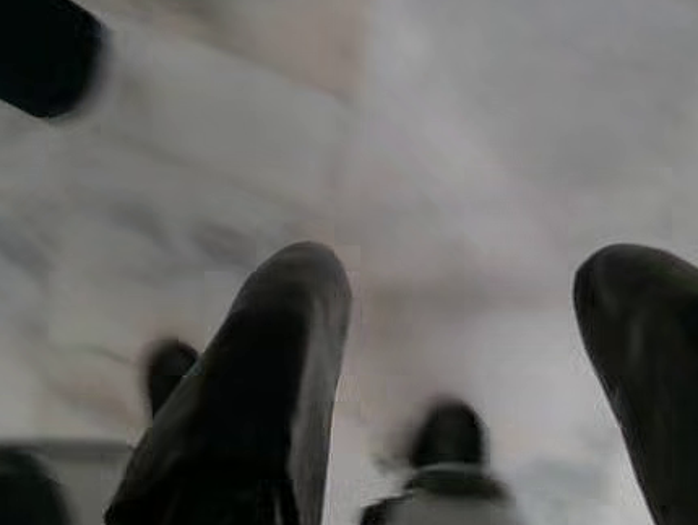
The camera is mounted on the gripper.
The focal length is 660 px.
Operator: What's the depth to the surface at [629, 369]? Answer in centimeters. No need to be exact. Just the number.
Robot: 8
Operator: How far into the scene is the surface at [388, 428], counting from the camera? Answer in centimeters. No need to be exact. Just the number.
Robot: 65
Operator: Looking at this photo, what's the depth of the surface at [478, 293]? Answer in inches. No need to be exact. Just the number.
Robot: 25
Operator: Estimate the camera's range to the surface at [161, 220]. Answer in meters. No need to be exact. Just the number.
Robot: 0.68
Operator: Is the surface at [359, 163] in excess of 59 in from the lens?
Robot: No
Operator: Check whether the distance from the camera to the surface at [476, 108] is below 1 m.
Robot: Yes
